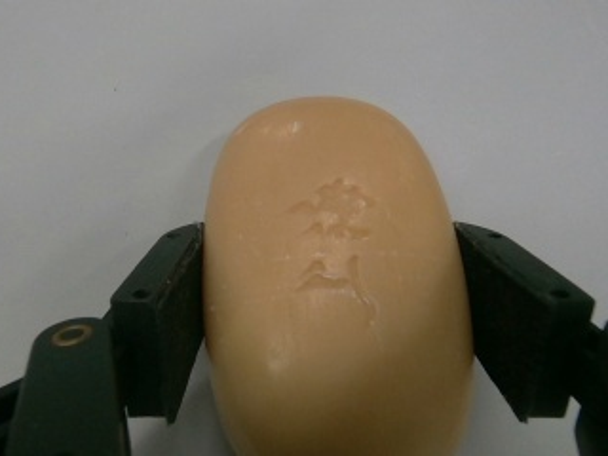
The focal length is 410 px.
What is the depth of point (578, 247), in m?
0.116
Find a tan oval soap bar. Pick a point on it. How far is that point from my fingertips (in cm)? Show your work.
Where the fingertips would meet: pixel (320, 255), depth ≈ 11.4 cm
Tan oval soap bar: pixel (337, 308), depth ≈ 7.3 cm
Forward = object depth - fingertip depth = 7.3 - 11.4 = -4.1 cm
Right of the fingertips ≈ 0.0 cm
Down from the fingertips ≈ 0.7 cm
Straight-line distance = sqrt(forward^2 + right^2 + down^2) = sqrt((-4.1)^2 + 0.0^2 + 0.7^2) = 4.2 cm
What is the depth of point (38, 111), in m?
0.134
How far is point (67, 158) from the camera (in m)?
0.127
